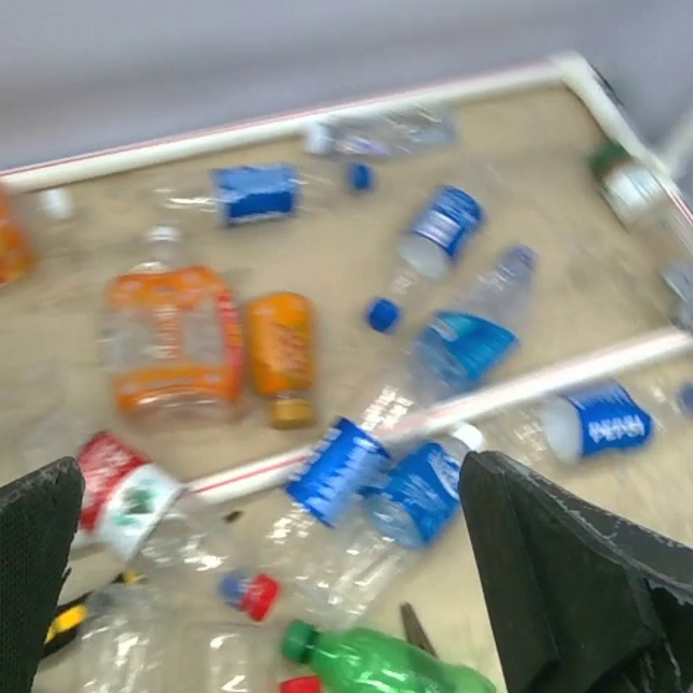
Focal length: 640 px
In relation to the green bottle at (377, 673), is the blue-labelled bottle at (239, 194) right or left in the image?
Left
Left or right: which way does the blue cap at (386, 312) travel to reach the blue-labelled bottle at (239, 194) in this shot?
Left
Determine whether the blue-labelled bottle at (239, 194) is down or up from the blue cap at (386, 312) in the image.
Up
